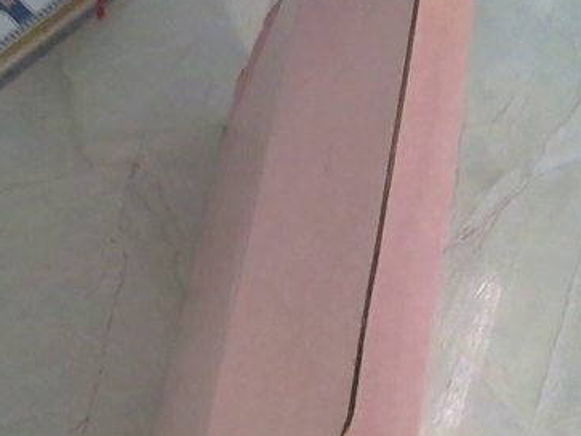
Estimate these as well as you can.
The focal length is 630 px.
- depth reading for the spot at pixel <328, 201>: 106 millimetres.
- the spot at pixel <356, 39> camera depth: 114 millimetres.
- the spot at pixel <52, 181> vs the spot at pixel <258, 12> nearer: The spot at pixel <52, 181>.
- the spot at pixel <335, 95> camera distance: 113 millimetres.
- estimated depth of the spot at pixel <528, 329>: 261 millimetres.
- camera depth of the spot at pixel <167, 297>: 230 millimetres.
